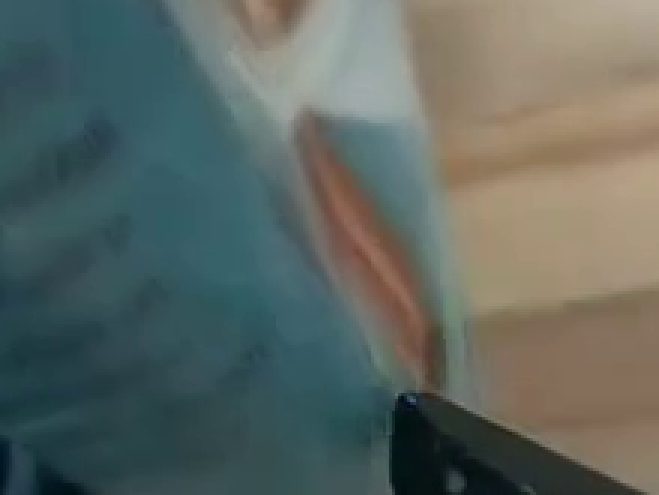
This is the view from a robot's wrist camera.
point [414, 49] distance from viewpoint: 22 cm
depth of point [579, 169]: 20 cm
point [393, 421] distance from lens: 11 cm
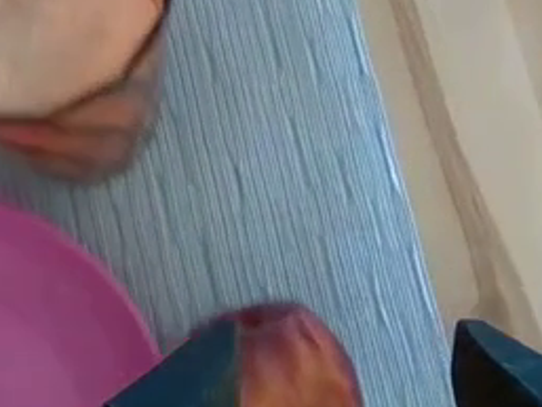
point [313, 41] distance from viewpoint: 32 cm
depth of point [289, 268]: 29 cm
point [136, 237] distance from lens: 29 cm
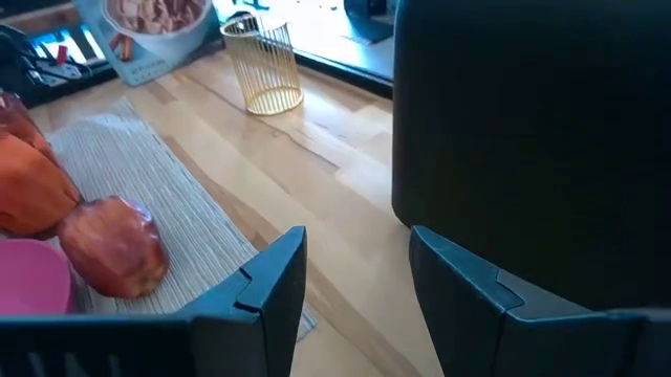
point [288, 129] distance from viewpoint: 40 cm
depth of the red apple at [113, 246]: 23 cm
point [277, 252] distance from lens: 8 cm
